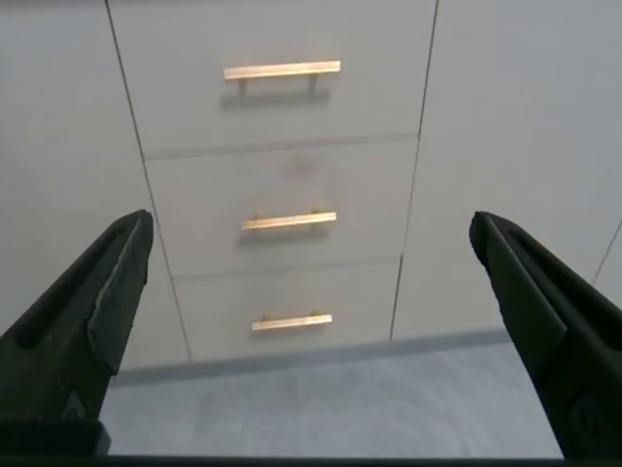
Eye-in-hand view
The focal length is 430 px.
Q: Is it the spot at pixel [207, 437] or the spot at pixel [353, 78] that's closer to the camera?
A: spot at pixel [353, 78]
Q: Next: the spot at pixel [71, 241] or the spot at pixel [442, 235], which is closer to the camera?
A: spot at pixel [71, 241]
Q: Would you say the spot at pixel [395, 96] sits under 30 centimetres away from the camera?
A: No
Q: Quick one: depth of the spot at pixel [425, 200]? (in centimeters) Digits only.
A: 74.4
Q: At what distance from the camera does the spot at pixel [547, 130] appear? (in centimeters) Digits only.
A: 71.4
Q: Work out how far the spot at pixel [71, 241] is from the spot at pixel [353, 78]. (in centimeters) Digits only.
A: 50.4
